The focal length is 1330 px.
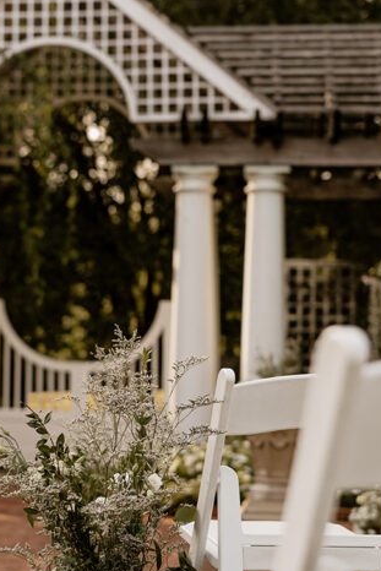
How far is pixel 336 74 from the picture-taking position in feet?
36.5

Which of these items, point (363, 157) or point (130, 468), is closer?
point (130, 468)

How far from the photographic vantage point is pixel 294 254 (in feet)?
61.5

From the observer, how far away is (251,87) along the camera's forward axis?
10880 millimetres

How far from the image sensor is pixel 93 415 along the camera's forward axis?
151 inches

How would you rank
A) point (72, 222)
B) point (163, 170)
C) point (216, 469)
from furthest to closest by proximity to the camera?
point (72, 222) → point (163, 170) → point (216, 469)

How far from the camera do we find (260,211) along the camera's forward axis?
1097cm

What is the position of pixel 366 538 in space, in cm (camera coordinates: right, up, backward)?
(51, -73, -383)

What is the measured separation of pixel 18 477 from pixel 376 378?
7.54 ft

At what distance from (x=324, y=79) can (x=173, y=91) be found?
1.24 m

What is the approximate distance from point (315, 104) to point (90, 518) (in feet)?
24.5

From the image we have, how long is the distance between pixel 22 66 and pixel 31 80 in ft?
0.50

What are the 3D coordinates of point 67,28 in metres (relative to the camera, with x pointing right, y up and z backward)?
(-1.03, 2.16, -11.18)

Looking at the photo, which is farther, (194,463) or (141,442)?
(194,463)

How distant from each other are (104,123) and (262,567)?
1424 centimetres

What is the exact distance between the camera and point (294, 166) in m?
11.0

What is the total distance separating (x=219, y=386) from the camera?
12.4 ft

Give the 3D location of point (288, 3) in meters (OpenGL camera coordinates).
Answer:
(1.37, 3.95, -18.86)

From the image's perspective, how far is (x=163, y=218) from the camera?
1784cm

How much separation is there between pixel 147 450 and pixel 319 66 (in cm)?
795

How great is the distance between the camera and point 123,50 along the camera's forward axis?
36.6ft

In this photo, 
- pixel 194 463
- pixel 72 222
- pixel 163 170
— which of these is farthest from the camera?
pixel 72 222

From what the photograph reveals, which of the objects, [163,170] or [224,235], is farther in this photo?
[224,235]
